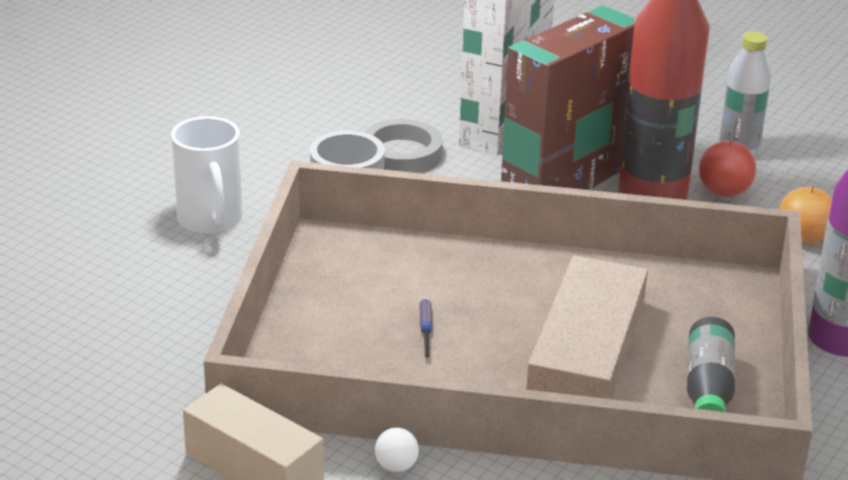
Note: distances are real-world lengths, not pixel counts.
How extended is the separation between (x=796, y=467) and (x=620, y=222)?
433 millimetres

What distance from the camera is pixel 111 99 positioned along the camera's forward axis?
2.305 metres

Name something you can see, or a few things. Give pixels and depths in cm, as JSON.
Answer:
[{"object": "mug", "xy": [207, 174], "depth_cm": 199.1}, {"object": "bottle", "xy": [747, 94], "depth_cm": 215.5}]

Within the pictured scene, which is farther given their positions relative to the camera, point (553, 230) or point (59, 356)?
point (553, 230)

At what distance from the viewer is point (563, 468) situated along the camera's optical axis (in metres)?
1.696

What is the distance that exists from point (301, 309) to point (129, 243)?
9.76 inches

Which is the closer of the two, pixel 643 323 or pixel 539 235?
pixel 643 323

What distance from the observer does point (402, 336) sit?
1868 millimetres

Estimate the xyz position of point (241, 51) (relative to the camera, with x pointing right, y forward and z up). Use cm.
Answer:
(-26.0, 243.2, 26.9)

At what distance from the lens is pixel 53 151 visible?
218.7cm

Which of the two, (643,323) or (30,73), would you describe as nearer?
(643,323)

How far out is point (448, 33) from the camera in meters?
2.496

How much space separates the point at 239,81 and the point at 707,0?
0.749m

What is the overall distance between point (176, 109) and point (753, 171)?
76.5 centimetres

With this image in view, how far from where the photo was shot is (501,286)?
76.87 inches

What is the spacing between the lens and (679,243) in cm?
200.0

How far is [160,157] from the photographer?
2.181 metres

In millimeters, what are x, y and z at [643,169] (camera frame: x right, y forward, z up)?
(267, 2077, 86)
